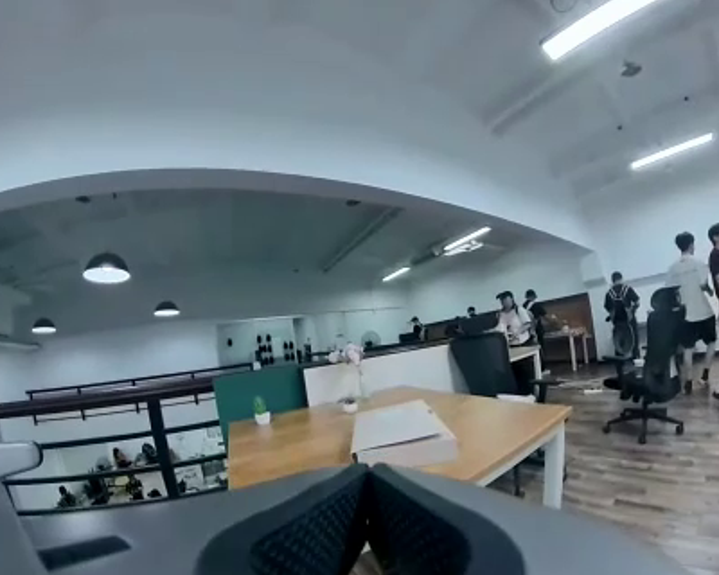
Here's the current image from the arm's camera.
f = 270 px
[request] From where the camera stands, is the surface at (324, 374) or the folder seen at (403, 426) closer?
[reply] The folder seen at (403, 426)
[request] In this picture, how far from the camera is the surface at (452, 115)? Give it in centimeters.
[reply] 275.4 centimeters
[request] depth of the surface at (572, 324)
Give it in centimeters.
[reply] 452.5 centimeters
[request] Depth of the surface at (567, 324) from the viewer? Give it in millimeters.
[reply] 4622 millimeters
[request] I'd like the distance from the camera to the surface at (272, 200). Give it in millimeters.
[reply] 4295 millimeters
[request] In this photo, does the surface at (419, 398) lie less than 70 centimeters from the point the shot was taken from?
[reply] No
